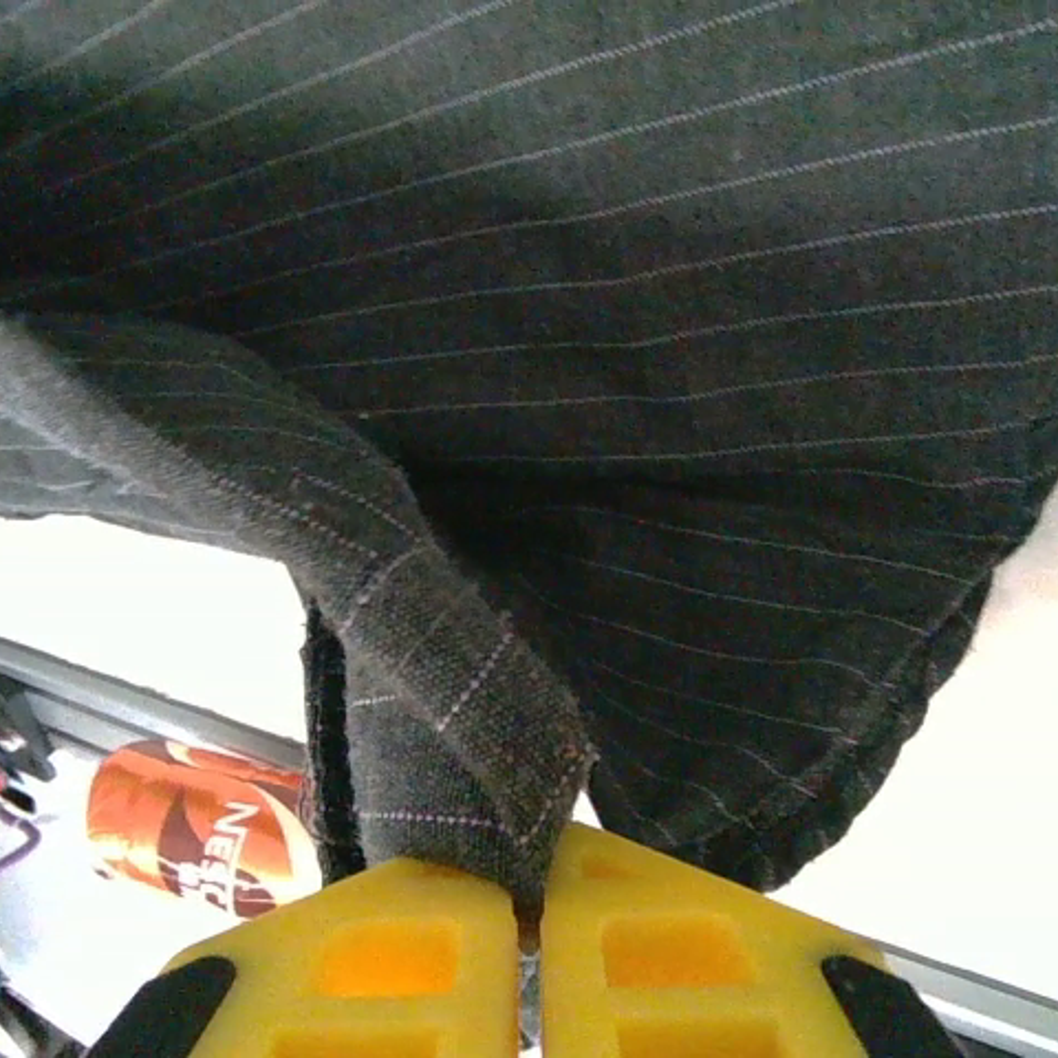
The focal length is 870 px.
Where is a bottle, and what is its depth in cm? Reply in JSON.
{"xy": [201, 825], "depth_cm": 30.6}
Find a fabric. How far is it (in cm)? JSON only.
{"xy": [666, 340], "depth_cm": 16.1}
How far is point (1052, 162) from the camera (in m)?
0.121
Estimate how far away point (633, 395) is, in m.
0.168
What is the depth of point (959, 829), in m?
0.199
